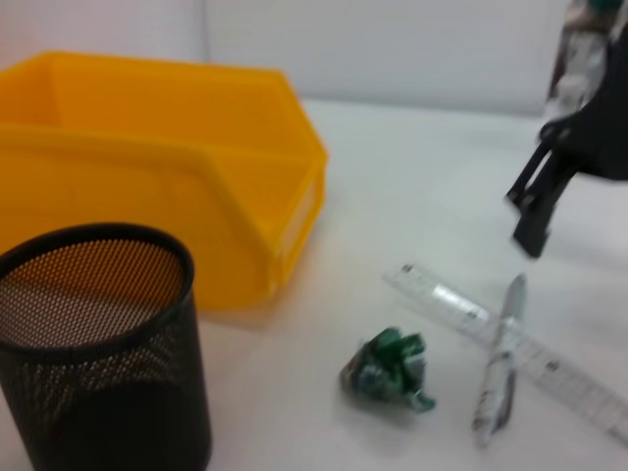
**Question:** Compare the depth of point 59,264 and point 133,330. Which is farther?
**Answer:** point 59,264

**Question:** How far away does point 153,41 sit from the point where this was shot in centimeters? Leave out the unit.
**Answer:** 60.9

**Question:** what's the real distance point 392,243 to point 63,126
Measure in centimeters. Leave out the unit.
**Answer:** 26.8

**Question:** ok so point 63,126 and point 370,135, which one is further away from the camera in this shot
**Answer:** point 370,135

